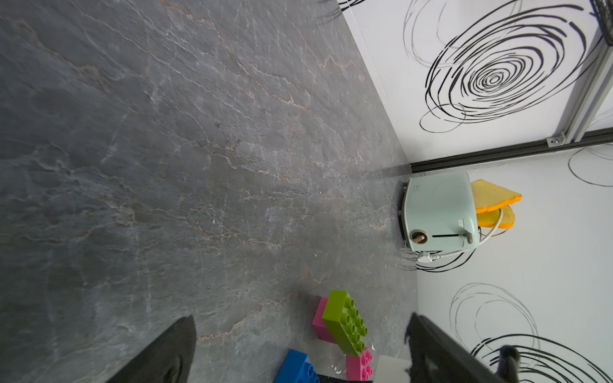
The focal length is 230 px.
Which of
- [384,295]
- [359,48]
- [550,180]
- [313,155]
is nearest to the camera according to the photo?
[313,155]

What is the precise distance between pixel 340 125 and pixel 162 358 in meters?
0.340

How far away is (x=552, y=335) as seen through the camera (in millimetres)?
581

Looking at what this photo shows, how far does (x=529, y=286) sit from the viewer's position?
633 millimetres

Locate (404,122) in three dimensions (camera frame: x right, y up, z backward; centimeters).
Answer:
(29.8, 19.6, -71.1)

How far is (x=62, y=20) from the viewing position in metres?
0.106

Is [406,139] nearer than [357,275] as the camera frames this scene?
No

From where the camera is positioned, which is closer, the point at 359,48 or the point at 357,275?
the point at 357,275

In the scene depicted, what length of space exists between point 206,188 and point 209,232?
28 millimetres

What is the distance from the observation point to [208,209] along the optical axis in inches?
6.20

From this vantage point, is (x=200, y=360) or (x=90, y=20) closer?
(x=90, y=20)

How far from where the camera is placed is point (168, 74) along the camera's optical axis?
0.145 m

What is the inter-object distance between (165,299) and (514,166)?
977mm

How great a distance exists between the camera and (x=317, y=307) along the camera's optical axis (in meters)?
0.254

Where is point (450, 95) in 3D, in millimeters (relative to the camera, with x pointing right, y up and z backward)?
(376, 235, -617)

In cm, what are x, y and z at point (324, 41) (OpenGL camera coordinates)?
(2.6, 20.9, -34.8)

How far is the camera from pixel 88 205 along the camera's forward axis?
0.106 meters

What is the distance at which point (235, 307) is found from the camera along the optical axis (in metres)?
0.166

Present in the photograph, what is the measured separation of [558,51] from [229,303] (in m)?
0.743

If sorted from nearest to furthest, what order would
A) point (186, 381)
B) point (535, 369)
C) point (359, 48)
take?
point (186, 381) → point (359, 48) → point (535, 369)

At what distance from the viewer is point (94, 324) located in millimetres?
102

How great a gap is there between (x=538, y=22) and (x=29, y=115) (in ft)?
2.340

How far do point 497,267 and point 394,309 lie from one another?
412 mm
